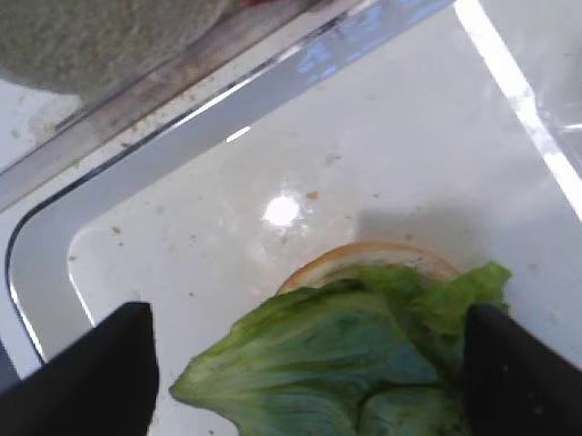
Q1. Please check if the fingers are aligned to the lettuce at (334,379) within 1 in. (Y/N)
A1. N

